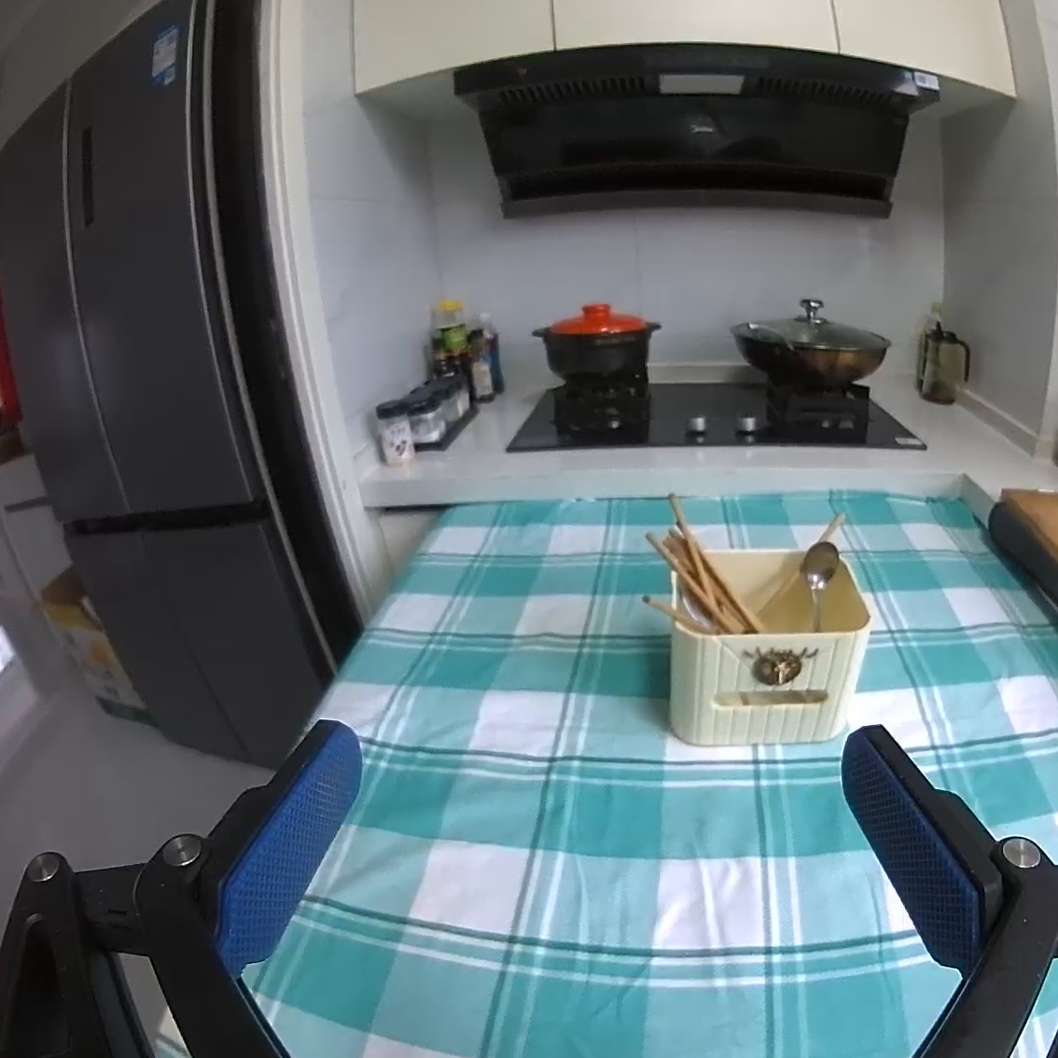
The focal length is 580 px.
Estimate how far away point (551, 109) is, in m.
0.867
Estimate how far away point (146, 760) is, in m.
1.333
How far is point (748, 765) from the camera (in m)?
0.456
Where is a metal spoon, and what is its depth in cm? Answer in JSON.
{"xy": [823, 558], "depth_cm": 48.9}
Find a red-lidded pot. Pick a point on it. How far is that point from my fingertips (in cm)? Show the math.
Where the fingertips would meet: pixel (597, 713), depth: about 13.1 cm
Red-lidded pot: pixel (594, 343), depth: about 99.8 cm
Forward = object depth - fingertip depth = 99.8 - 13.1 = 86.7 cm
Right of the fingertips: about -0.6 cm
Down from the fingertips: about -43.5 cm
Distance = sqrt(forward^2 + right^2 + down^2) = sqrt(86.7^2 + (-0.6)^2 + (-43.5)^2) = 97.0 cm
